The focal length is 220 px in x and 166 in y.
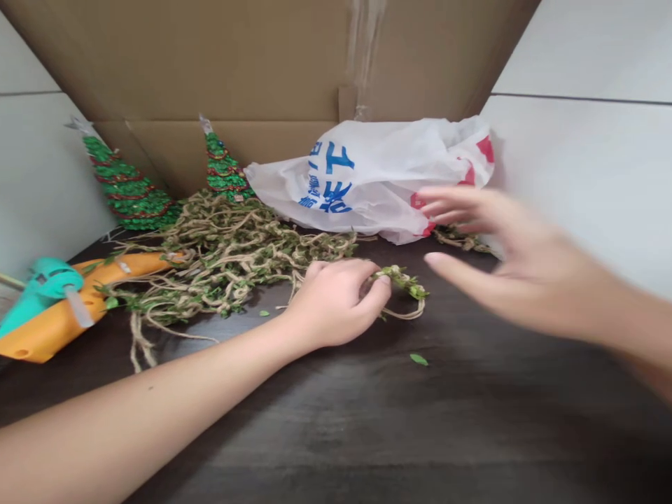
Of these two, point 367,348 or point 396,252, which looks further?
point 396,252

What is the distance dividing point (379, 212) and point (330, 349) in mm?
235

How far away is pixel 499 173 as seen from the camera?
31.5 centimetres

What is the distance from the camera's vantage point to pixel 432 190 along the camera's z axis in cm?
15.8

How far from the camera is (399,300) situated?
10.74 inches

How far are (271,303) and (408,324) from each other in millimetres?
160

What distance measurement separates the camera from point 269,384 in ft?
0.623

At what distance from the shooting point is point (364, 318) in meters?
0.190

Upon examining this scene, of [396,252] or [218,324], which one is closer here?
[218,324]

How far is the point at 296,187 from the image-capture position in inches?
11.35

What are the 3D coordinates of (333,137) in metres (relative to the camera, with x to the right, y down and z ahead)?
(-0.002, -0.162, 0.239)

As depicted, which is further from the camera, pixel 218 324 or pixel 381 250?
pixel 381 250

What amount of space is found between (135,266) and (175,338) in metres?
0.134

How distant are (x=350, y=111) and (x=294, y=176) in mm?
183

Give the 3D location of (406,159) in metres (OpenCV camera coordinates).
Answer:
(0.069, -0.120, 0.224)

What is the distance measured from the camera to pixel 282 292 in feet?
0.911

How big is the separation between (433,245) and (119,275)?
0.441 m

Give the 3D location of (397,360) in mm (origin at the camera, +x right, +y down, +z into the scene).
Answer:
(58, 136, 213)

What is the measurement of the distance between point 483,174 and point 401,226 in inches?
4.83

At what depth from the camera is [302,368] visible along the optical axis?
0.202 m

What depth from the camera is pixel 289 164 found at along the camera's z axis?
266mm
